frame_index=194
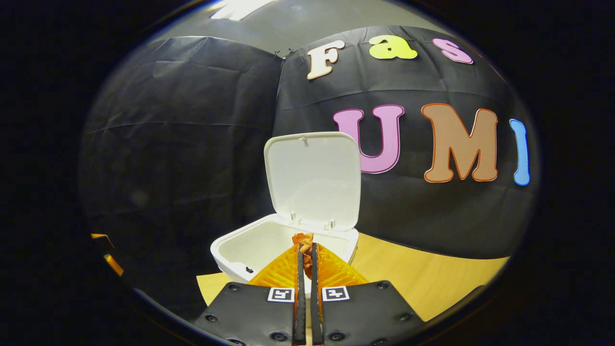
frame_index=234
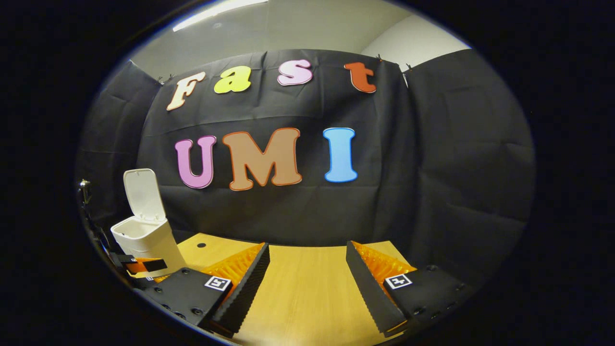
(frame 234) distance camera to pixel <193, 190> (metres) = 0.703
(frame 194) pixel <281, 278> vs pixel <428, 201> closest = pixel <281, 278>
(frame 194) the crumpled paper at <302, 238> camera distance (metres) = 0.144
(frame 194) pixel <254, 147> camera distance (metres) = 0.975
